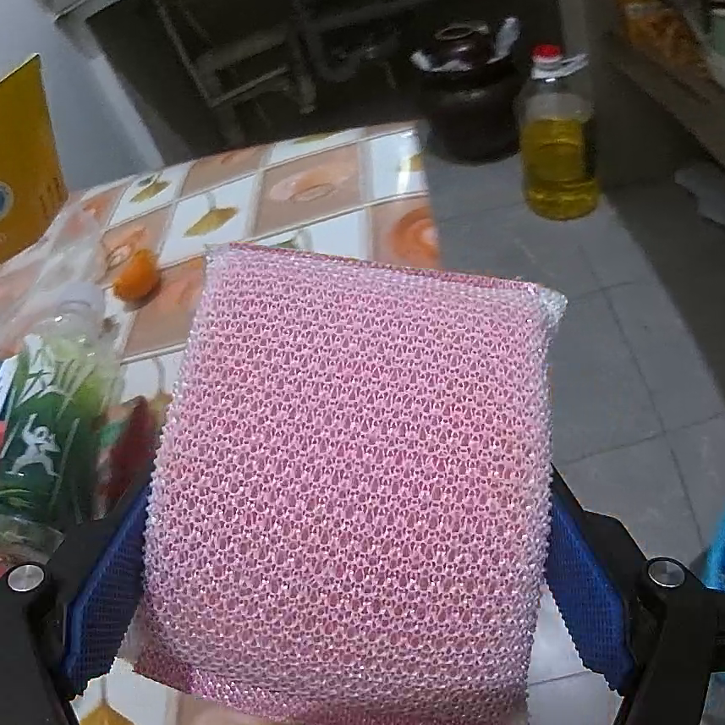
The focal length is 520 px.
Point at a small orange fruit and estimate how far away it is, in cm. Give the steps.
Location: (134, 274)
Opposite edges: (122, 301), (155, 255)
Apparent size = sqrt((155 - 122)^2 + (301 - 255)^2) = 57 px
Actual size ≈ 4.4 cm
Distance = focal length * actual size / apparent size = 520 * 4.4 / 57 = 40.1 cm
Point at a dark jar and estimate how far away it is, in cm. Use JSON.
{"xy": [464, 95], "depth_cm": 101.1}
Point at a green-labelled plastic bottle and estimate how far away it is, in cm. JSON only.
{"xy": [48, 424], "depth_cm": 25.4}
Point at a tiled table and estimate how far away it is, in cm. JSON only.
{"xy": [311, 187], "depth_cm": 41.8}
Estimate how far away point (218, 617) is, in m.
0.09
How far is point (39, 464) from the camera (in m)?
0.23
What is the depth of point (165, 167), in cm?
118.0
